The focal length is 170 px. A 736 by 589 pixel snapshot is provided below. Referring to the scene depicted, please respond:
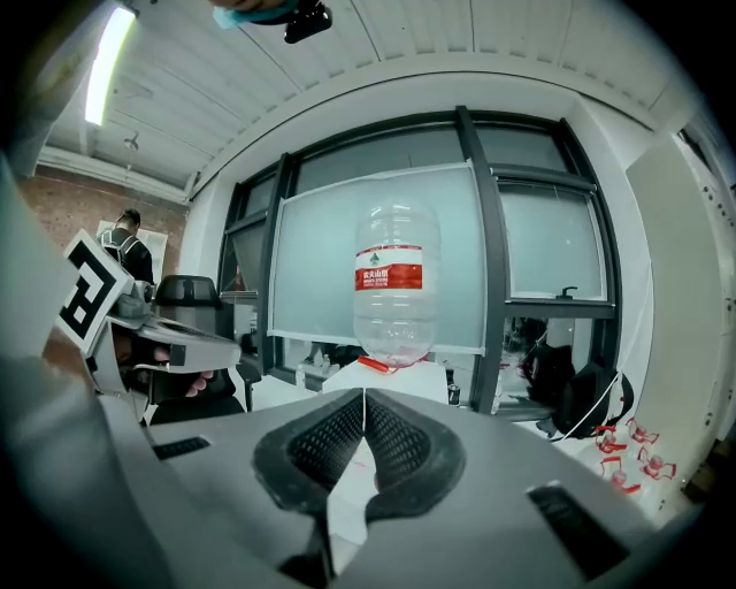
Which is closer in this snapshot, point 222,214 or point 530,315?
point 530,315

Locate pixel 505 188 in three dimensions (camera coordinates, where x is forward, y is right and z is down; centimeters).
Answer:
(79.5, 84.0, -69.8)

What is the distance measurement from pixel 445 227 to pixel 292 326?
129.6 centimetres

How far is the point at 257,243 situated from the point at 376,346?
1.720 m

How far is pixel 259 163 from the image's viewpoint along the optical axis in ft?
4.689

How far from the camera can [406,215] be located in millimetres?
371

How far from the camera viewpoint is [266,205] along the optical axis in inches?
62.16

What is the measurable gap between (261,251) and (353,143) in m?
1.264

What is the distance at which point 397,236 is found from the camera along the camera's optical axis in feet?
1.218

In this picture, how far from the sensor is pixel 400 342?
0.375 m

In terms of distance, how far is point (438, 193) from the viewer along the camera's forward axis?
949mm

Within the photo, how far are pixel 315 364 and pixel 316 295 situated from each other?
574 mm

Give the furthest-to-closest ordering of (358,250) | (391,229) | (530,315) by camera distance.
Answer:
(530,315) → (358,250) → (391,229)

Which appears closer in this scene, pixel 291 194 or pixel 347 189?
pixel 347 189

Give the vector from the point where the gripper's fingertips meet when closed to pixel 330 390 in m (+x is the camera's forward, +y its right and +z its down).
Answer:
(0.266, -0.081, 0.153)

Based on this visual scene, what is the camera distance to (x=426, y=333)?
0.382 m

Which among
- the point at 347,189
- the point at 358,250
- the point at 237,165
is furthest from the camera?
the point at 237,165

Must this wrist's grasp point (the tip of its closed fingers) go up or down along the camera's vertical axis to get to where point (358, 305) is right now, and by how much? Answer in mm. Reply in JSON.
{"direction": "up", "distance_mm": 43}

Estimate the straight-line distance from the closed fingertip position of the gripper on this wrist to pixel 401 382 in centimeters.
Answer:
31.7

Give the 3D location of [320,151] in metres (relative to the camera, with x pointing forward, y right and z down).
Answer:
(1.324, -0.461, -1.430)

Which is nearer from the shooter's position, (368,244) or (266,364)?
(368,244)

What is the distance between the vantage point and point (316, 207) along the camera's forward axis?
1.261 m

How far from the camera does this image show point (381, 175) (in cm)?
107.9

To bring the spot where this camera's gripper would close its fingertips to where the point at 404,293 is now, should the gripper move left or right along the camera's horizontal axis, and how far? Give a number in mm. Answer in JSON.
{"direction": "right", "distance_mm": 83}

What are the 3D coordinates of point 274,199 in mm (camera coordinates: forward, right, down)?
(1314, -843, -910)

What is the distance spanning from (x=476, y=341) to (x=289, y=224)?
1.632 m

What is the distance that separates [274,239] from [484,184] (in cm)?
160.8
